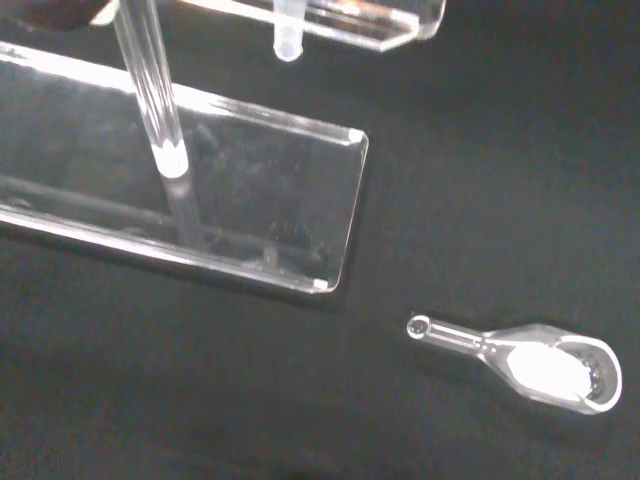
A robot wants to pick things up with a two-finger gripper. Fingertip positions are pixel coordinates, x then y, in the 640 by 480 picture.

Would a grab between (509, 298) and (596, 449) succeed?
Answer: Yes

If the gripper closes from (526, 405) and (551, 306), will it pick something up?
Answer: Yes

